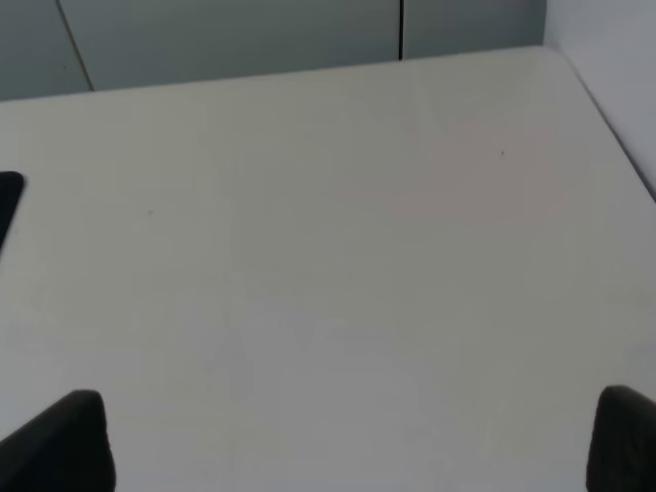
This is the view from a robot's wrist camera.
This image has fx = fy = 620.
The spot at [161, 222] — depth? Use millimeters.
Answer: About 523 mm.
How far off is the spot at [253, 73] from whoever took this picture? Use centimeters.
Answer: About 78.9 cm.
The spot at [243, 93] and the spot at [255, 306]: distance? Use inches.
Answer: About 10.7 in.
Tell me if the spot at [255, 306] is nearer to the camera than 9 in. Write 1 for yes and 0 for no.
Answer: 0
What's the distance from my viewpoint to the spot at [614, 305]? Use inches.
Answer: About 17.2 in.
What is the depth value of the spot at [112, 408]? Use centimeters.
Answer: About 41.2 cm.
